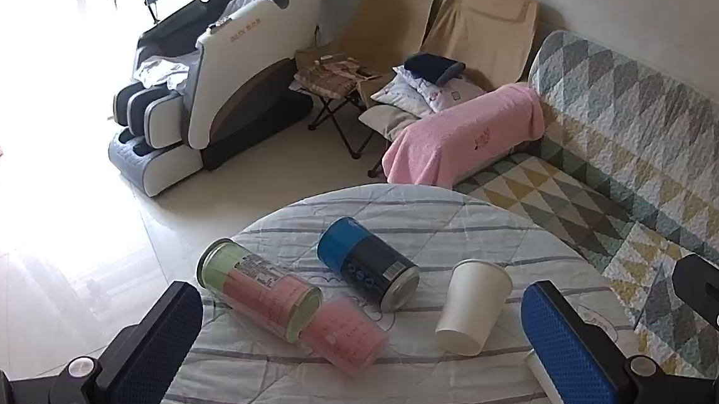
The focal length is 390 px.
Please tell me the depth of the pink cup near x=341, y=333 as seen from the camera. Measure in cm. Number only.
34.2

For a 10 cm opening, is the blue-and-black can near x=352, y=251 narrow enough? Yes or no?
Yes.

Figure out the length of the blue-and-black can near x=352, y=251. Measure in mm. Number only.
123

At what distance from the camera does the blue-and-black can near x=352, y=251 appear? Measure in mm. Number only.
427

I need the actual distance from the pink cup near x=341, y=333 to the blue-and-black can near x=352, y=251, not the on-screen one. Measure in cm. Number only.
10.6

